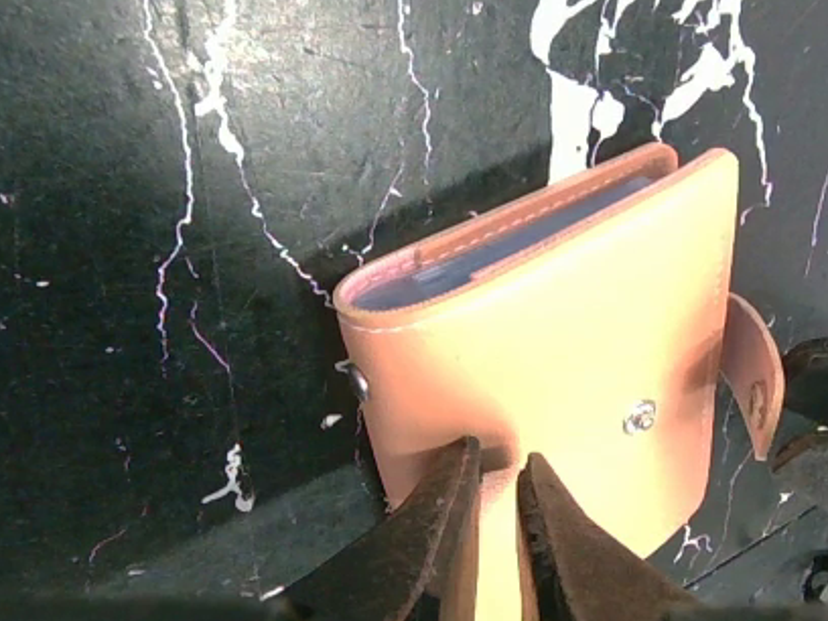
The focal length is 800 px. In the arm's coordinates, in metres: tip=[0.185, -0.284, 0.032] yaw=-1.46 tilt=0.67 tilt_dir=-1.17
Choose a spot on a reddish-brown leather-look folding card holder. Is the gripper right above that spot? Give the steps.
Reddish-brown leather-look folding card holder: at (567, 325)
Spot straight below the gripper: (495, 461)
Gap right in the image ~ 0.014 m
Gap up in the image ~ 0.027 m
Image right, in the arm's axes = (cos(yaw), sin(yaw)) = (cos(-1.46), sin(-1.46)) = (0.111, -0.994)
Image up, in the arm's axes = (-sin(yaw), cos(yaw)) = (0.994, 0.111)
Move = gap right * image right + gap up * image up = 0.014 * (0.111, -0.994) + 0.027 * (0.994, 0.111) = (0.028, -0.011) m
New position = tip + move = (0.185, -0.284) + (0.028, -0.011) = (0.213, -0.295) m
Length of the move = sqrt(0.028**2 + (-0.011)**2) = 0.030 m
Lined up (within 0.02 m)? 0.030 >= 0.02, so no
